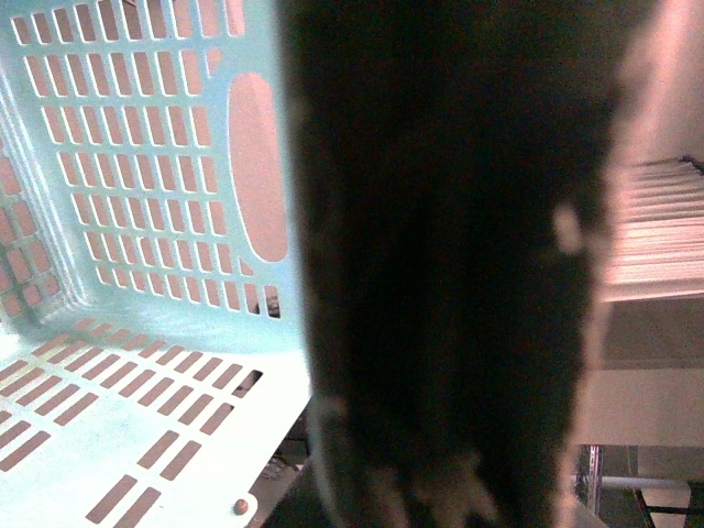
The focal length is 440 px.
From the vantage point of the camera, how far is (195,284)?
303mm

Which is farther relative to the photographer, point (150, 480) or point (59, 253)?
point (59, 253)

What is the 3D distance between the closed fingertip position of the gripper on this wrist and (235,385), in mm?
177

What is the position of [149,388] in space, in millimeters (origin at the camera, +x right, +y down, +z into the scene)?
(-120, 70, 259)

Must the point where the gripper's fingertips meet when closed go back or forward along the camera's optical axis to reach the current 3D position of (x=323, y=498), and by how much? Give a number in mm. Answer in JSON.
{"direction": "back", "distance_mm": 45}

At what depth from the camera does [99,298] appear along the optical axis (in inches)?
13.08

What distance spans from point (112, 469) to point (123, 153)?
0.18m

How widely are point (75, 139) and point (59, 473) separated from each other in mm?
200

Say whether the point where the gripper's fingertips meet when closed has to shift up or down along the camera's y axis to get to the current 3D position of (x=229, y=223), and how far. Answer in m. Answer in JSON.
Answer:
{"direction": "up", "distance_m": 0.047}

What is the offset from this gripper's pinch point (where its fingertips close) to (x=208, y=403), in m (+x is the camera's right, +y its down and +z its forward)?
(-0.091, 0.056, 0.143)

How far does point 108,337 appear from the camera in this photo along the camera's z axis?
302mm

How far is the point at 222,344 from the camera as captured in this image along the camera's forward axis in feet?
0.94

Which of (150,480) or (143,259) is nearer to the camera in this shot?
(150,480)

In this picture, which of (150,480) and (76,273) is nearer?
(150,480)

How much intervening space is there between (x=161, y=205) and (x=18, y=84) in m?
0.11

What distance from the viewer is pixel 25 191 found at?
0.966 ft

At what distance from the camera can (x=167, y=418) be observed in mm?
239

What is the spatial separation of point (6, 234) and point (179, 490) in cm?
21.4

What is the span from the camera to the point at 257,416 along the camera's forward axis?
23.2cm

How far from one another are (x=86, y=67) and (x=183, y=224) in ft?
0.35

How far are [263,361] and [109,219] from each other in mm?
149

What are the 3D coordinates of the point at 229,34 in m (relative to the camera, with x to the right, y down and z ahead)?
(-0.062, -0.119, 0.220)

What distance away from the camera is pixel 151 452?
22.1cm

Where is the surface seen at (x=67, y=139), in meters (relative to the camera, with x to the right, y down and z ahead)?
(-0.185, -0.085, 0.283)

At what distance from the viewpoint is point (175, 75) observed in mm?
240
